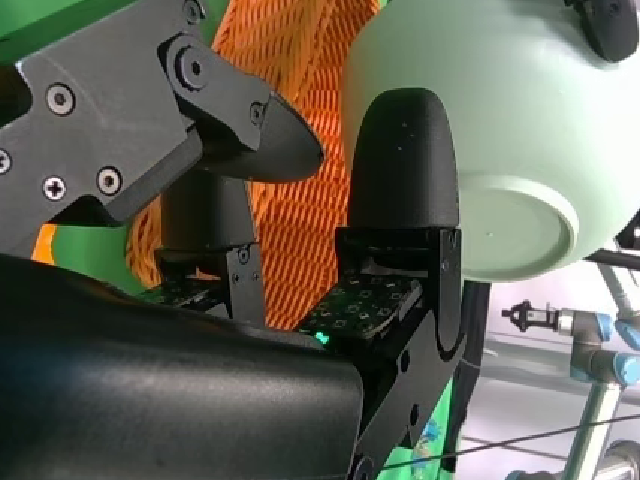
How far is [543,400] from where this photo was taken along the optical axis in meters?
1.711

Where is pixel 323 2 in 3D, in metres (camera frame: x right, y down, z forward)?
(0.002, -0.135, 0.328)

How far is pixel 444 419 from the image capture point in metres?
1.131

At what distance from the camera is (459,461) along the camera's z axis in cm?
178.6

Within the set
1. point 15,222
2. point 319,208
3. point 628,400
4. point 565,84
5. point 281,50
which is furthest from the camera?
point 628,400

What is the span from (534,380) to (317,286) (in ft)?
4.543

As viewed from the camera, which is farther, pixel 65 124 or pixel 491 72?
pixel 491 72

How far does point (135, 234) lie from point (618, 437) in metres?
1.647

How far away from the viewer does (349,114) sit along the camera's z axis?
0.356m

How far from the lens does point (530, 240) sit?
0.334 m

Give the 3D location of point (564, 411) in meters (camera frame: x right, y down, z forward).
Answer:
(0.736, 0.519, 1.696)

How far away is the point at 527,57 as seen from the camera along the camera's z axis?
275 mm

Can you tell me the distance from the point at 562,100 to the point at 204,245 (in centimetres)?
19.3

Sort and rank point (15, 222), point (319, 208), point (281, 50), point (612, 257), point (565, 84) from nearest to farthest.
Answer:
1. point (15, 222)
2. point (565, 84)
3. point (281, 50)
4. point (319, 208)
5. point (612, 257)

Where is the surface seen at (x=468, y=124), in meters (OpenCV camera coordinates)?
(0.077, -0.059, 0.293)

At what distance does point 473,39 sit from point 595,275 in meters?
1.903

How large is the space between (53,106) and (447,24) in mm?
247

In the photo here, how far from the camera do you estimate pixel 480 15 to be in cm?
28.5

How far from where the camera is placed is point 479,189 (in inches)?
11.88

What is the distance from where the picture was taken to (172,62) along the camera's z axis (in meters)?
0.109

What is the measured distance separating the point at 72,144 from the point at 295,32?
10.05 inches

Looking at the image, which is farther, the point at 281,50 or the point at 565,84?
the point at 281,50

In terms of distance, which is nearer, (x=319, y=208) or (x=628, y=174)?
(x=628, y=174)
